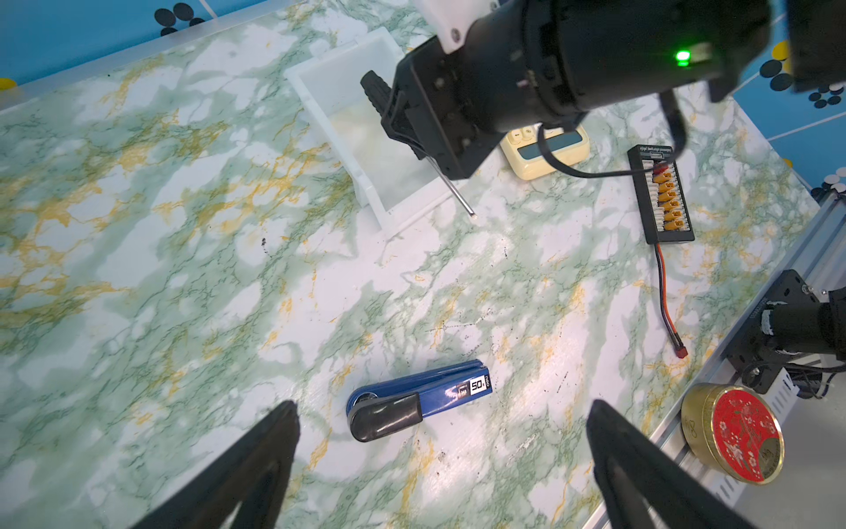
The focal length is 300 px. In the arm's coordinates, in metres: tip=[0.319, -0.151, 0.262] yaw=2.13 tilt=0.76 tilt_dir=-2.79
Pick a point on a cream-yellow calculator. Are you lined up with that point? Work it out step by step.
Cream-yellow calculator: at (568, 144)
Where the gripper would land if lowered straight down: (392, 359)
Offset right in the image ≈ 0.231 m
Offset up in the image ≈ 0.262 m
Image right, in the arm's axes = (cos(yaw), sin(yaw)) = (cos(2.13), sin(2.13)) = (-0.531, 0.848)
Image up, in the arm's axes = (-sin(yaw), cos(yaw)) = (-0.848, -0.531)
Move = offset right × image right + offset up × image up = 0.231 × (-0.531, 0.848) + 0.262 × (-0.848, -0.531) = (-0.345, 0.057) m
New position = tip + move = (0.319, -0.151) + (-0.345, 0.057) = (-0.026, -0.094) m
Length of the move = √((-0.345)² + 0.057²) = 0.350 m
Lined up (within 0.02 m)? 0.350 ≥ 0.02, so no
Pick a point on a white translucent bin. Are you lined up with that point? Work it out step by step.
White translucent bin: at (398, 182)
Where the gripper would land if lowered straight down: (392, 359)
Offset right in the image ≈ -0.001 m
Offset up in the image ≈ 0.198 m
Image right, in the arm's axes = (cos(yaw), sin(yaw)) = (cos(2.13), sin(2.13)) = (-0.531, 0.848)
Image up, in the arm's axes = (-sin(yaw), cos(yaw)) = (-0.848, -0.531)
Move = offset right × image right + offset up × image up = -0.001 × (-0.531, 0.848) + 0.198 × (-0.848, -0.531) = (-0.167, -0.106) m
New position = tip + move = (0.319, -0.151) + (-0.167, -0.106) = (0.152, -0.257) m
Length of the move = √((-0.167)² + (-0.106)²) = 0.198 m
Lined up (within 0.02 m)? 0.198 ≥ 0.02, so no
